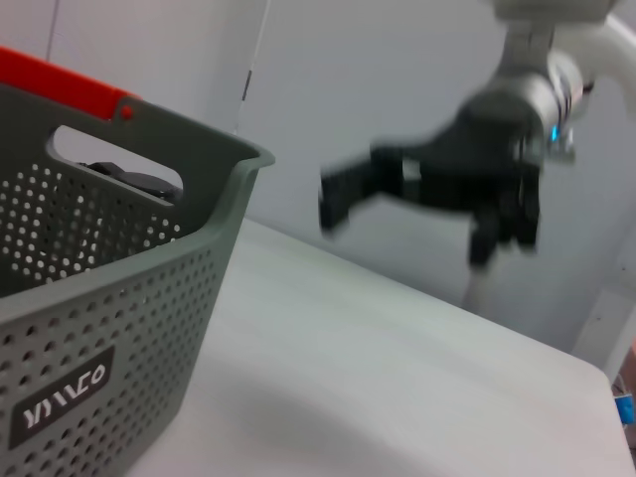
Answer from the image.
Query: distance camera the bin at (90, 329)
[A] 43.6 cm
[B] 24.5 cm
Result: [B] 24.5 cm
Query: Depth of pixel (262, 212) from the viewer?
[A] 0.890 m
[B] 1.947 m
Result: [A] 0.890 m
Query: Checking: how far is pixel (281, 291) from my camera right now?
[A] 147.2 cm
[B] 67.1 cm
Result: [B] 67.1 cm
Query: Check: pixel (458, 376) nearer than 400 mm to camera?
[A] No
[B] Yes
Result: [A] No
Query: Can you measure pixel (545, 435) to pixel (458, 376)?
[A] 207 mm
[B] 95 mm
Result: [B] 95 mm
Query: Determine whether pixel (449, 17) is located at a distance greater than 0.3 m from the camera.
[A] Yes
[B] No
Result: [A] Yes
